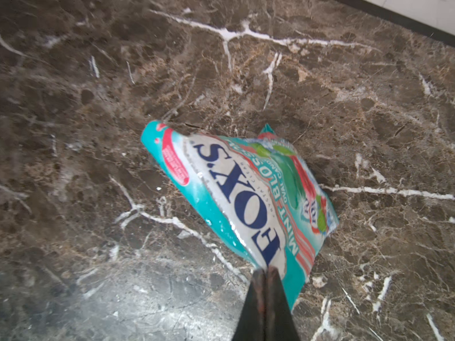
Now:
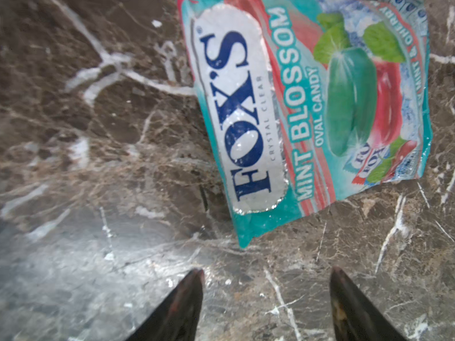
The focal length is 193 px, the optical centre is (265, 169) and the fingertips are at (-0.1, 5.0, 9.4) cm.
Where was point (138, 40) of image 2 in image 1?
[149, 197]
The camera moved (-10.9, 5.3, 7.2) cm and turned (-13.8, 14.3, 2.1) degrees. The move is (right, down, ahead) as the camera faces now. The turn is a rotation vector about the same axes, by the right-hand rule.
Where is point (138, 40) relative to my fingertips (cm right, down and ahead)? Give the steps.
Same point in image 1: (149, 197)
Lens distortion: small, but non-square pixels can throw off triangulation
Depth by eye ≈ 10.5 cm
Right of the camera ≈ -7.0 cm
Down from the camera ≈ -6.6 cm
From the fingertips = (right, down, depth) - fingertips = (-7.0, -6.6, 10.5) - (-0.1, 5.0, 9.4) = (-6.9, -11.6, 1.1) cm
Is that point where the fingertips would close? no
